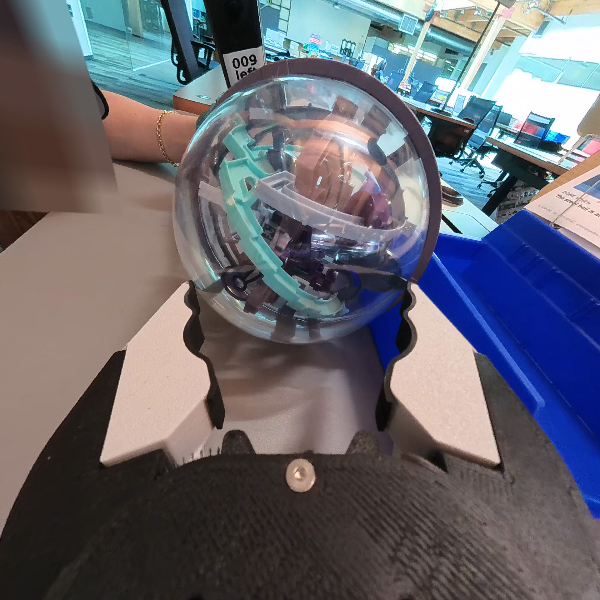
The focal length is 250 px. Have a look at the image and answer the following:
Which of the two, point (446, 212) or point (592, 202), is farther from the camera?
point (446, 212)

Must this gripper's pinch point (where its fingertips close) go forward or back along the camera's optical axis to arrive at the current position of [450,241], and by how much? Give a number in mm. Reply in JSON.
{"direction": "forward", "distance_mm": 180}

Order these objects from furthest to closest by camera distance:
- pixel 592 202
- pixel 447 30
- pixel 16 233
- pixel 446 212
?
pixel 447 30
pixel 16 233
pixel 446 212
pixel 592 202

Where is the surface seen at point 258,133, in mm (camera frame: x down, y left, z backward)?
(-75, 18, -113)

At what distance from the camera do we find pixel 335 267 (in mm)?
118

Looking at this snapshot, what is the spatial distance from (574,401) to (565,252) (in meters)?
0.145

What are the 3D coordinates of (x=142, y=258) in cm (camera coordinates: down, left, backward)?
(-3.9, 14.8, -23.6)

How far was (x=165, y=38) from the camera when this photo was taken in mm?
4725

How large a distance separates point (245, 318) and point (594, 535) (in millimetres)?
122

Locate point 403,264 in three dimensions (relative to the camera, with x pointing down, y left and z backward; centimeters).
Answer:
(-1.8, -5.2, -12.7)

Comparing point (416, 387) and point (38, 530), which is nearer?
point (38, 530)

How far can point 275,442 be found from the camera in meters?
0.156

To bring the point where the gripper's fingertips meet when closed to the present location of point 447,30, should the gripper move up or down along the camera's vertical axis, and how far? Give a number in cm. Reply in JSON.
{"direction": "up", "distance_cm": 526.2}

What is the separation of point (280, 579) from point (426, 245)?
0.136m

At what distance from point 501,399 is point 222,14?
323 mm

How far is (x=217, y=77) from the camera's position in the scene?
3.072ft

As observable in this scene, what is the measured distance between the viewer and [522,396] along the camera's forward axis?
0.324 feet

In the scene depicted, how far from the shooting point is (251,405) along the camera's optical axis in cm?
16.8

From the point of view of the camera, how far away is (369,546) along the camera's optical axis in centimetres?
4.1

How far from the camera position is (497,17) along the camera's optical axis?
4.802 metres

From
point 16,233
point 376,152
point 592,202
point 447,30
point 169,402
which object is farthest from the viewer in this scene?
point 447,30

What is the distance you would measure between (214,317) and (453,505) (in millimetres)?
193

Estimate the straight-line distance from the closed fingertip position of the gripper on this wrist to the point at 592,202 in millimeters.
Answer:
344

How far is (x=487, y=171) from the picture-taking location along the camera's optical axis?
485.5cm

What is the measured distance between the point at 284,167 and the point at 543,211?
0.346 metres

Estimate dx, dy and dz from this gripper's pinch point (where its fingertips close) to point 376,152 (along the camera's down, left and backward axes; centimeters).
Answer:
(-5.4, -3.5, 3.7)

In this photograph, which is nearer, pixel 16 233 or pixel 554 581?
pixel 554 581
